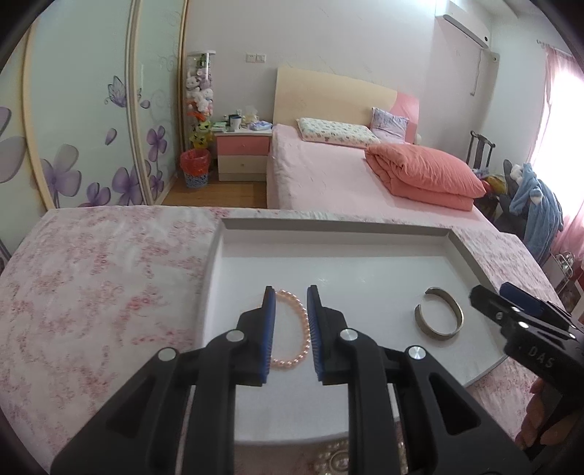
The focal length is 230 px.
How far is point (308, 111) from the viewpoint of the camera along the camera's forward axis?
1809 millimetres

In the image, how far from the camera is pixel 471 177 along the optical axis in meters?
1.005

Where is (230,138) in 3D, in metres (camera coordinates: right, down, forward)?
(-0.499, -0.814, 1.654)

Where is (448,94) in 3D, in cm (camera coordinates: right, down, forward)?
(184.2, -167.7, 172.3)

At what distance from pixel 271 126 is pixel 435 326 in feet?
6.284

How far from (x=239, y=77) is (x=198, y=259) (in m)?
2.046

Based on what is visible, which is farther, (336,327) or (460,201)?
(460,201)

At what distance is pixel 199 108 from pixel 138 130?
70.2 cm

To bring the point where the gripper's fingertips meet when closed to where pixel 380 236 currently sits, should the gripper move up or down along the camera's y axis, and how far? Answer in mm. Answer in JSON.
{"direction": "up", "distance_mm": 37}

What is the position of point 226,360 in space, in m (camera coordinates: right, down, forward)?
(-0.021, 0.040, 0.063)

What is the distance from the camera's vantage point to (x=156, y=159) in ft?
4.620

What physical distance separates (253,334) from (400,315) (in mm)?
177

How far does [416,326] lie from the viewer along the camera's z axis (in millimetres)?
189

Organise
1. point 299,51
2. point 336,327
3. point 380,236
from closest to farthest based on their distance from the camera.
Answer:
point 336,327 → point 380,236 → point 299,51

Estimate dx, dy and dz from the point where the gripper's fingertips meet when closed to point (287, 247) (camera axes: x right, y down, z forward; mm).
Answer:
(-4, -25, 122)

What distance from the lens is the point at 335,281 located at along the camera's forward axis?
228 millimetres

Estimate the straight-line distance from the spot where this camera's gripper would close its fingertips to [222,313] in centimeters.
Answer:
8.6

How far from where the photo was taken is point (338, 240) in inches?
10.39

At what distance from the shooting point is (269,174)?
1501mm

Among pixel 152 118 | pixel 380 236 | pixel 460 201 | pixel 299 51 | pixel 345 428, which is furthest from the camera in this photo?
pixel 299 51

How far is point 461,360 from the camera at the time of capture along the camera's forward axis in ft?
0.507

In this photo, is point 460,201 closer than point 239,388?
No

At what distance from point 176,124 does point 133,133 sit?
0.753 meters

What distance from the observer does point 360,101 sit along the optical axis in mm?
1770

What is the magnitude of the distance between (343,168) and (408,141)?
1335 millimetres

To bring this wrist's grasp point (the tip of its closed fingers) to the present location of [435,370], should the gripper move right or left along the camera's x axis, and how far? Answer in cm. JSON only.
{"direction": "right", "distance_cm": 4.9}

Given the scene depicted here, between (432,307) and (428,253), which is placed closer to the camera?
(432,307)
